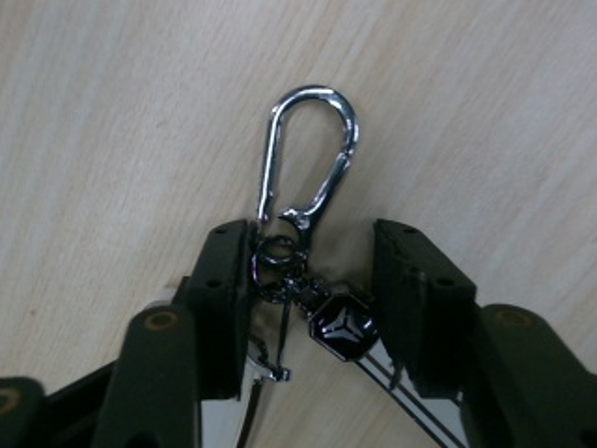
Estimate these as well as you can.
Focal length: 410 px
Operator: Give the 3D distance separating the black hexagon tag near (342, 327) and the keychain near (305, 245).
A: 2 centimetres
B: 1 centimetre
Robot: A
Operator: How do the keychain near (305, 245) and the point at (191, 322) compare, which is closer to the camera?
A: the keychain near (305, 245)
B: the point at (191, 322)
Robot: B
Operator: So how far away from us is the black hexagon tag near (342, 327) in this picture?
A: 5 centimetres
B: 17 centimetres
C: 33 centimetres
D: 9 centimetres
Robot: D
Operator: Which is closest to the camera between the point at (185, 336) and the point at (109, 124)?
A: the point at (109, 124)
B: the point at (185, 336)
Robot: B
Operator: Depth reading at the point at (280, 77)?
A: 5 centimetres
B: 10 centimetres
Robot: B
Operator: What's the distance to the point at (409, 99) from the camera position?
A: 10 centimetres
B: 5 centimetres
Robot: A
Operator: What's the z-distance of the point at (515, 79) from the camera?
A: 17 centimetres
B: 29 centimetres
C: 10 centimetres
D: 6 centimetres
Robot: C
